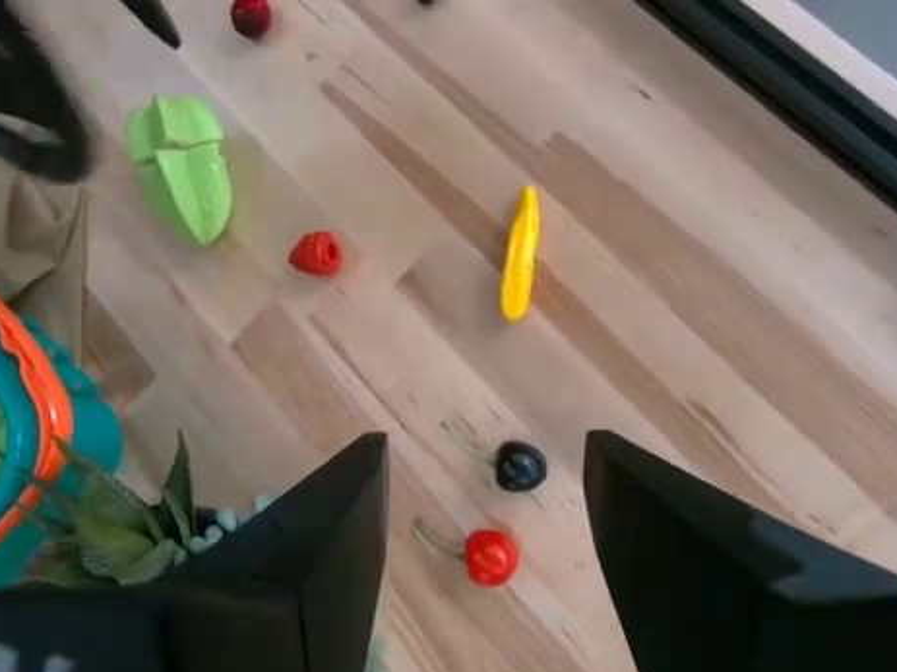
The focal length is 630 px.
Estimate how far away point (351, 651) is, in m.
0.079
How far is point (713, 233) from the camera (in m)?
0.290
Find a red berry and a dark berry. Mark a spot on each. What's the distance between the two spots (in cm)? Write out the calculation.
Red berry: at (493, 558), depth ≈ 29.1 cm
Dark berry: at (520, 458), depth ≈ 28.6 cm
Gap in the image plane ≈ 4.9 cm
Depth gap = 29.1 - 28.6 = 0.5 cm
Straight-line distance = √(gap in the image plane² + depth gap²) = √(4.9² + 0.5²) = 4.9 cm
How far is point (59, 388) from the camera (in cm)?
27.9
